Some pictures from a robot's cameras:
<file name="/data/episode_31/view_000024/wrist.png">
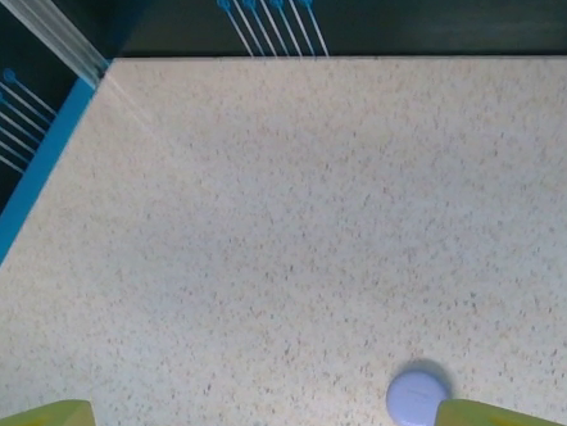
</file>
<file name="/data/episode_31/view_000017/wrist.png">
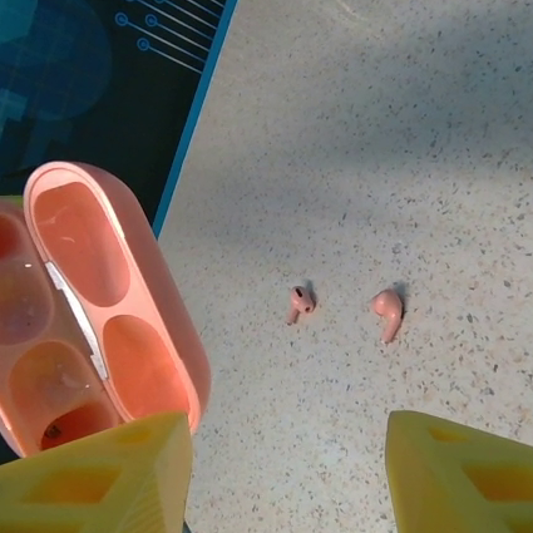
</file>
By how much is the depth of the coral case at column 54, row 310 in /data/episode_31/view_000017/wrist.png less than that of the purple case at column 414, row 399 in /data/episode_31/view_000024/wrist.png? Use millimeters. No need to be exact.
276
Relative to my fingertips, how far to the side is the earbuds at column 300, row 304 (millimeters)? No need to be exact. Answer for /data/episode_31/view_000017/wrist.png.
right 12
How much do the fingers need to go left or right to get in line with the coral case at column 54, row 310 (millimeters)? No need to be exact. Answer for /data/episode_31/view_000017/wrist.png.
left 53
